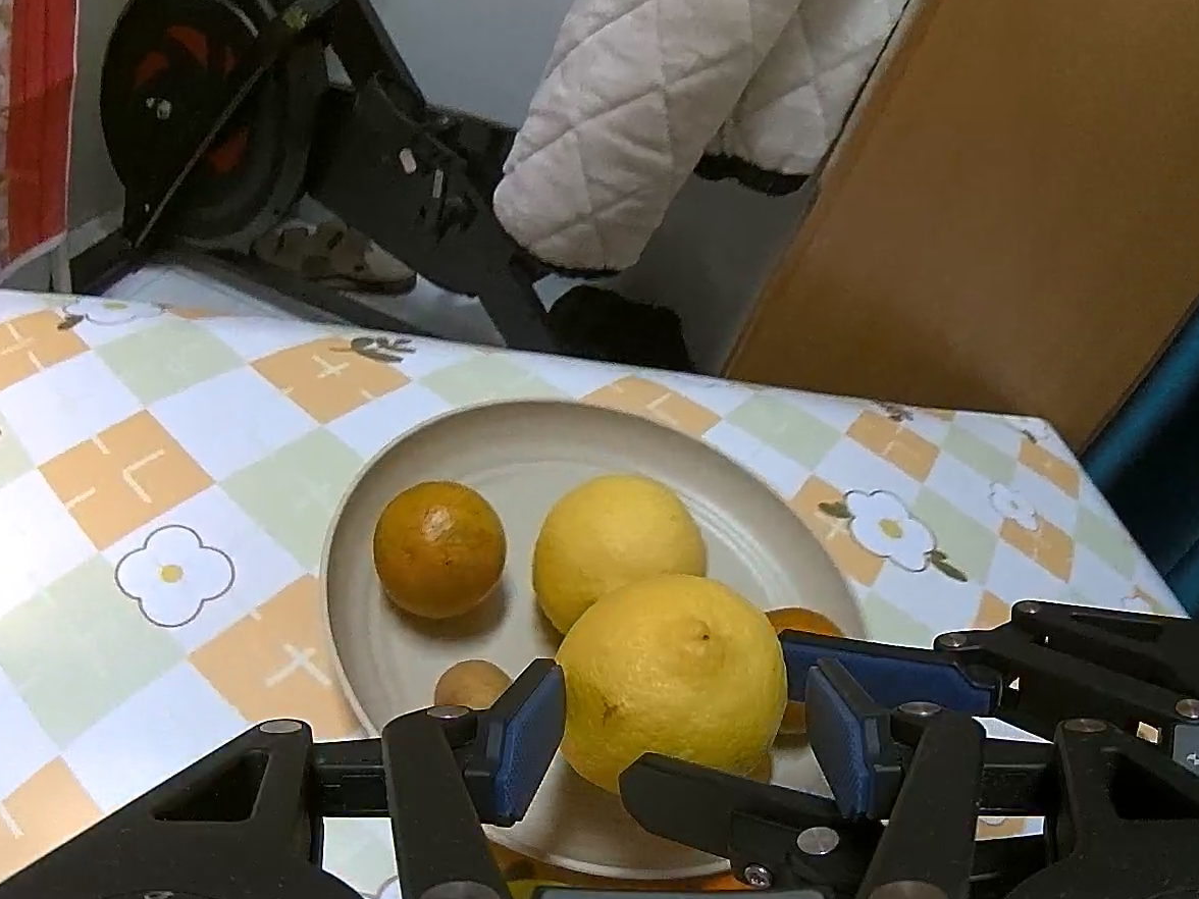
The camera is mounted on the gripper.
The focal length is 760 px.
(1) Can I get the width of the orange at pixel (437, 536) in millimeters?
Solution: 42 millimetres.
